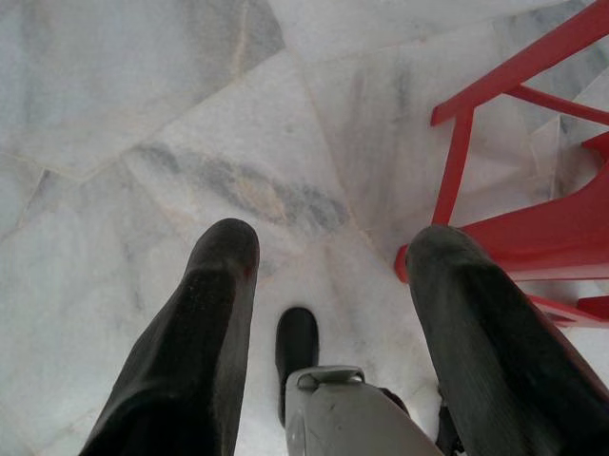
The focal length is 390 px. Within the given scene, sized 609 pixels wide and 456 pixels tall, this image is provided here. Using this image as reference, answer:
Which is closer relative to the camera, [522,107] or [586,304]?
[586,304]

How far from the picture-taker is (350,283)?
695 millimetres

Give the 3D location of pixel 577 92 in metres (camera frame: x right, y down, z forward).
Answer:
(0.546, -0.274, 0.780)

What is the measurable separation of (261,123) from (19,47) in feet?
1.510

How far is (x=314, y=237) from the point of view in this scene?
0.702 meters

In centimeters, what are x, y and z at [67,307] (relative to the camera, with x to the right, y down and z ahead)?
(-41.9, 13.9, 67.0)

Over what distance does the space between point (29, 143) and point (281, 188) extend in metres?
0.458

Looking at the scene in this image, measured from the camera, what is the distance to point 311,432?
0.268 metres

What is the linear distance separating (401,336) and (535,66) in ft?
1.523

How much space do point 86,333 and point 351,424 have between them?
60.0 centimetres

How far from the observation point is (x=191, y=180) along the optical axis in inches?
27.61

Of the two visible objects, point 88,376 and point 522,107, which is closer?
point 88,376

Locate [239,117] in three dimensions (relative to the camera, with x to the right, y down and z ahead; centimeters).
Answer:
(-12.7, -20.4, 71.6)

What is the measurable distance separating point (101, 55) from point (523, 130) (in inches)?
32.19

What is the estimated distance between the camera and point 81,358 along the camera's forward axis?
665mm

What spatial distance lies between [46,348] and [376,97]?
74.3 cm

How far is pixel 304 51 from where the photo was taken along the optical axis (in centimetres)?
73.6

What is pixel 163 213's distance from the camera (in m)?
0.694

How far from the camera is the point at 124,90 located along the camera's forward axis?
70.8 centimetres

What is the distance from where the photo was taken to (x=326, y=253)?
699mm
